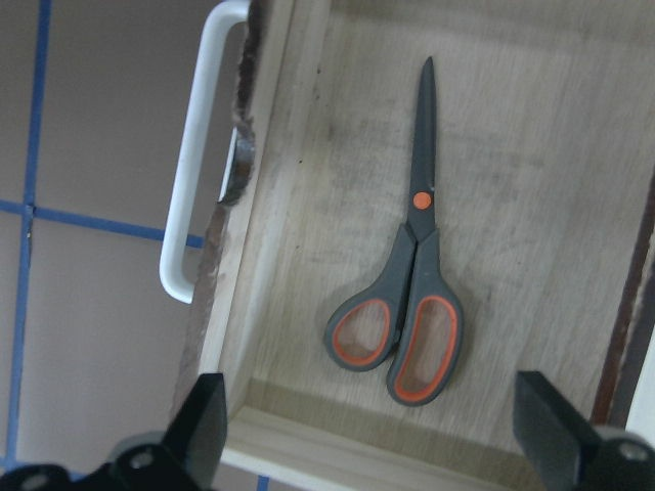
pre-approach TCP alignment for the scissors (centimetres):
right: 3 and up: 1
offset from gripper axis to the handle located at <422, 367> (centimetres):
right: 4 and down: 2
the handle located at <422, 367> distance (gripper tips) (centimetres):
12
